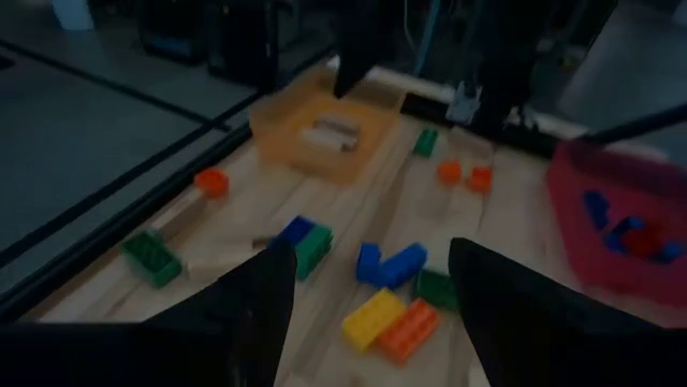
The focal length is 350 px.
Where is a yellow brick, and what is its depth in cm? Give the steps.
Location: (382, 310)
Edges: (349, 339), (395, 296)
Apparent size = sqrt((395 - 349)^2 + (339 - 296)^2) = 63 px
Real size: about 6.7 cm
Depth = focal length * real size / apparent size = 350 * 6.7 / 63 = 37.2 cm
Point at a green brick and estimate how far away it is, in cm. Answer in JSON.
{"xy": [151, 257], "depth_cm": 36.6}
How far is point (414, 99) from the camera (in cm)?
72.6
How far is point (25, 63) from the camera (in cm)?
234.6
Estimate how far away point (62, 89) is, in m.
2.167
